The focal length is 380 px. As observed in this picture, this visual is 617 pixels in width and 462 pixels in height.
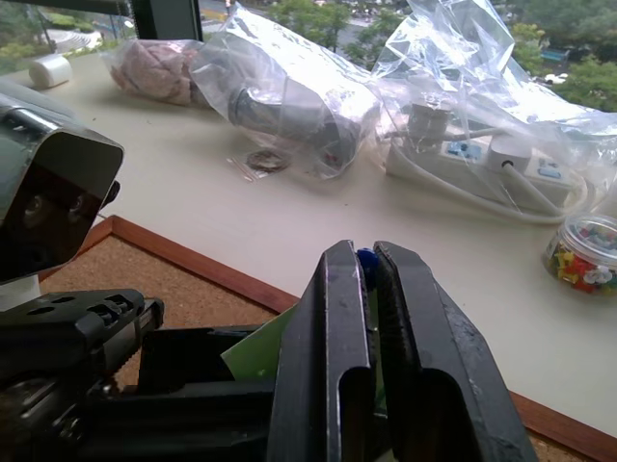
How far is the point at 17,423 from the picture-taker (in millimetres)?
83

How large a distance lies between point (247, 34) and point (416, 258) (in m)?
0.425

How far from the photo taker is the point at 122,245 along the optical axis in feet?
0.952

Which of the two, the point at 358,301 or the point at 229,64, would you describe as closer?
the point at 358,301

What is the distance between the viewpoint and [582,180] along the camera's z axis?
30.3cm

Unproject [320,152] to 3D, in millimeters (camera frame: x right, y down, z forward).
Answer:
(16, -77, 376)

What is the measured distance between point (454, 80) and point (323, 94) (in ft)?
0.401

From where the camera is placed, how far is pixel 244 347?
0.106 meters

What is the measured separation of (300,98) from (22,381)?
338mm

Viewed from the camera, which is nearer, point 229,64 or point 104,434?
point 104,434

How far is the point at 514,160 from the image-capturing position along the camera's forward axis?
312mm

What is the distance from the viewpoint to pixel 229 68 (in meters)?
0.415

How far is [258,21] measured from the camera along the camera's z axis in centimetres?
43.2

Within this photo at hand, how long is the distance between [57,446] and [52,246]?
5.2 centimetres

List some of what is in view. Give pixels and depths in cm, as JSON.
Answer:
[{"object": "blue pushpin", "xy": [365, 258], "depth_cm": 8.9}]

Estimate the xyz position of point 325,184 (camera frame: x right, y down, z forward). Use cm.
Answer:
(2.1, -4.6, 37.9)

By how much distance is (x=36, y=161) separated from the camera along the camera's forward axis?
87 mm

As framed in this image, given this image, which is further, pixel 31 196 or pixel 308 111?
pixel 308 111
